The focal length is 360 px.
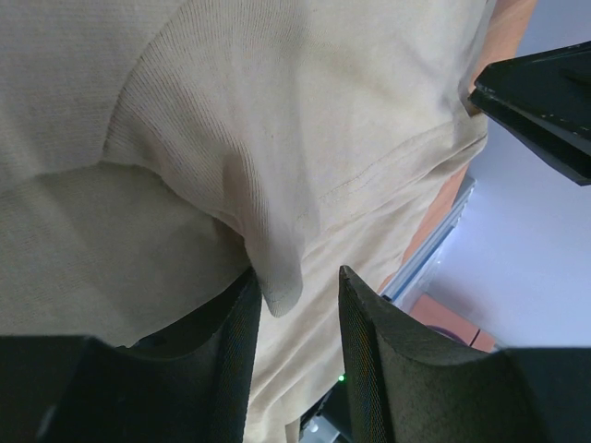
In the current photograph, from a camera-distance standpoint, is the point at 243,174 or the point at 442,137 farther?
the point at 442,137

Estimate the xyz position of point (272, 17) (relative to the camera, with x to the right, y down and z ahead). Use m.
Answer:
(-0.007, -0.049, 0.085)

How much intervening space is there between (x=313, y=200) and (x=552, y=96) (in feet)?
0.418

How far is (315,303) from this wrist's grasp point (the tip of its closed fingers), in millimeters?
71

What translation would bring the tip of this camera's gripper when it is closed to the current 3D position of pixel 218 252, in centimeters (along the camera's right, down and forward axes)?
(-2.7, -1.1, -2.9)

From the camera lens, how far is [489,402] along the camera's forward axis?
0.120ft

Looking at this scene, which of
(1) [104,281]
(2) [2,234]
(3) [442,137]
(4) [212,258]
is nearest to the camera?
(2) [2,234]

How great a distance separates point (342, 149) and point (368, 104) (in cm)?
2.0

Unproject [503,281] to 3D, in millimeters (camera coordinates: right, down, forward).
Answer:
(307, 88, 544)

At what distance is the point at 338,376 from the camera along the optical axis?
31.2cm

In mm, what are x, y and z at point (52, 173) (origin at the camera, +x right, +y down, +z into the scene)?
(-47, -9, 67)

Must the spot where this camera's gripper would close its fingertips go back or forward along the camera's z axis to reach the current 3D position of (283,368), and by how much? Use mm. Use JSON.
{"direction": "forward", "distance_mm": 63}

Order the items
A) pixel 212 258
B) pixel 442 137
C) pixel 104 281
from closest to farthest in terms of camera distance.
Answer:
pixel 104 281
pixel 212 258
pixel 442 137

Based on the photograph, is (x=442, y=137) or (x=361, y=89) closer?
(x=361, y=89)

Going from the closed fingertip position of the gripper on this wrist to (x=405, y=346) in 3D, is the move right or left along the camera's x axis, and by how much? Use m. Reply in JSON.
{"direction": "right", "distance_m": 0.022}

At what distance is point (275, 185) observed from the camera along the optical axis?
111mm

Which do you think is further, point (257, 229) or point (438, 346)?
point (257, 229)

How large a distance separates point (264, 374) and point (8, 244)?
0.159m

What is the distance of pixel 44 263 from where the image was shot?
0.246ft

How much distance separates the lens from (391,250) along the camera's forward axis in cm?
26.1

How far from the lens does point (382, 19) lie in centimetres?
11.4

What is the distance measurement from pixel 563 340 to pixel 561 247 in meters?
0.175

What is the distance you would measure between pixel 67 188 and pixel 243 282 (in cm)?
6.1

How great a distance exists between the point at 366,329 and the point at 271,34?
0.075m

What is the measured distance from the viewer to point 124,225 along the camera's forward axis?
86mm

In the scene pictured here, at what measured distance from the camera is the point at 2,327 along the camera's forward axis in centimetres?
7.5

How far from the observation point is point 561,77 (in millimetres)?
167
